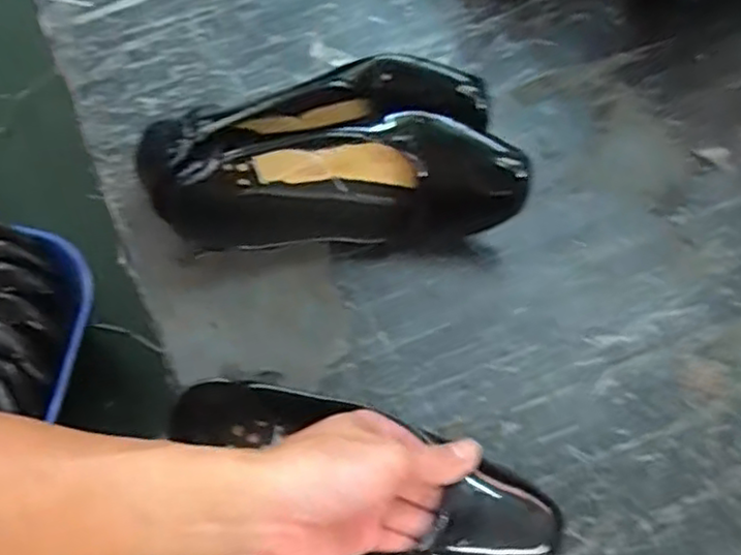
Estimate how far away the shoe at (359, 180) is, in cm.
47.4
